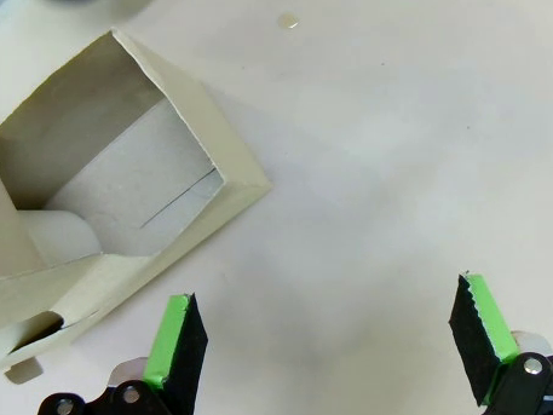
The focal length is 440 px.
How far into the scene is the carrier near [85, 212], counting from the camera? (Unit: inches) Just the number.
10.7
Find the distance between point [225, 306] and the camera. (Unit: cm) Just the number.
25.3
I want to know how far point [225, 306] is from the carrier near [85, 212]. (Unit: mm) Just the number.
113
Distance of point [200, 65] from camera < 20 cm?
no
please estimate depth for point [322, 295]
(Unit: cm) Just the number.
24.1
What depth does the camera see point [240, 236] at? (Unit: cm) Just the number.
25.1
